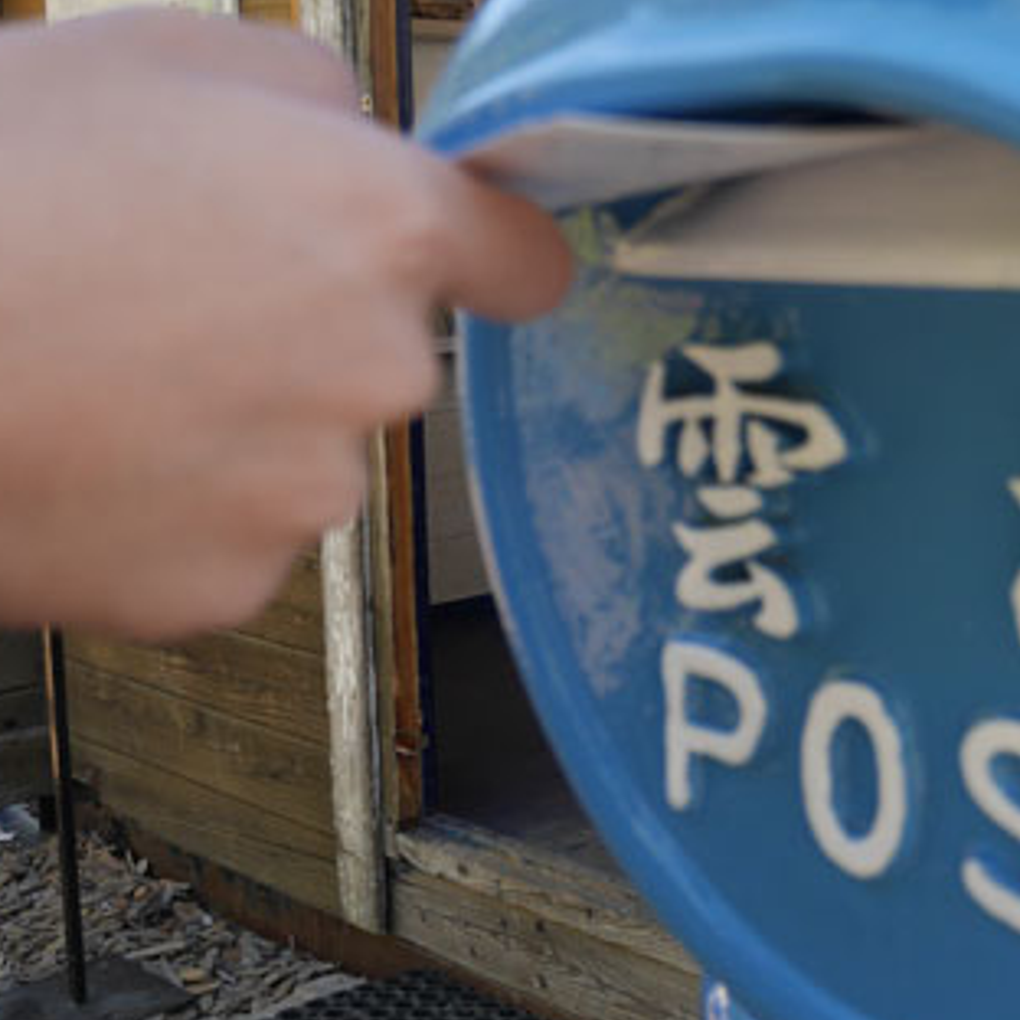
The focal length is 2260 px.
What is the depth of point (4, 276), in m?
0.725
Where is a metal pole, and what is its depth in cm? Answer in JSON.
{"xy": [63, 825], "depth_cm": 282.2}
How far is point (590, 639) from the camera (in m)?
0.975
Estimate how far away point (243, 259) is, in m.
0.756
